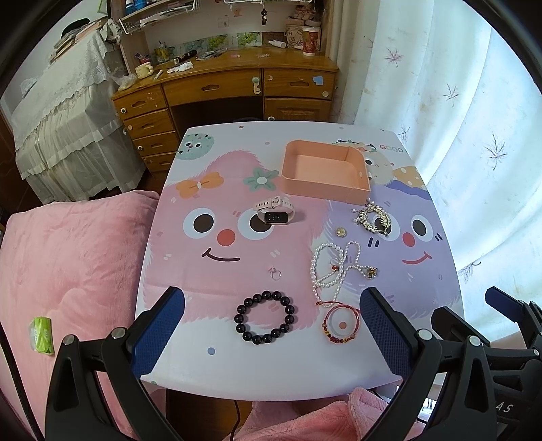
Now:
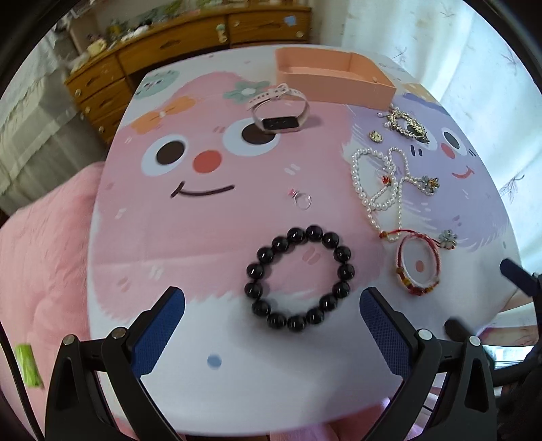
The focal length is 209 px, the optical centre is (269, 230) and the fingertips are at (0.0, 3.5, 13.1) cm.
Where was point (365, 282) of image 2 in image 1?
[300, 327]
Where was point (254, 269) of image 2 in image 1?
[241, 308]
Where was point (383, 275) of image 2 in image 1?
[314, 326]
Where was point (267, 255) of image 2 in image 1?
[249, 302]
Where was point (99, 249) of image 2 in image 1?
[150, 275]
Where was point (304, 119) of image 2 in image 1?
[291, 217]
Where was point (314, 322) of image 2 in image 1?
[266, 341]
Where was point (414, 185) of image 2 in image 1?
[358, 271]
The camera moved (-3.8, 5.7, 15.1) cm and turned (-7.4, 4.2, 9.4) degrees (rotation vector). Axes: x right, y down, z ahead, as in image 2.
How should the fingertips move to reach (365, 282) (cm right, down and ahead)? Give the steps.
In image 1: (300, 327)
Lens distortion: large, but it has little effect on this depth
Without the rotation = (300, 327) rotated by (7.4, -4.2, -9.4) degrees = (296, 291)
Parallax in x = 296 − 365 = -69 px
Pixels from centre = 296 − 269 = 27 px
Depth = (focal length × move right − pixels from centre × move ahead) / parallax = (209 × (-3.8) − 27 × 15.1) / (-69) = (-794.2 − 407.7) / (-69) = -1201.9 / (-69) = 17.4 cm
Right of the camera ≈ 8.7 cm
Down from the camera ≈ 4.8 cm
From the fingertips = (right, down, depth) − fingertips = (8.7, 4.8, 17.4) − (0.0, 3.5, 13.1) = (8.7, 1.3, 4.3) cm
Between the fingers? no
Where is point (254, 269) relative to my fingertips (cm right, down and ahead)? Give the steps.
In image 1: (241, 308)
Lens distortion: too large to triangulate
Estimated depth ≈ 16.6 cm
Right of the camera = (x − centre x) × depth / focal length = (254 − 269) × 16.6 / 209 = -1.2 cm
Down from the camera = (y − centre y) × depth / focal length = (269 − 230) × 16.6 / 209 = 3.1 cm
From the fingertips = (right, down, depth) − fingertips = (-1.2, 3.1, 16.6) − (0.0, 3.5, 13.1) = (-1.2, -0.4, 3.5) cm
Between the fingers? no
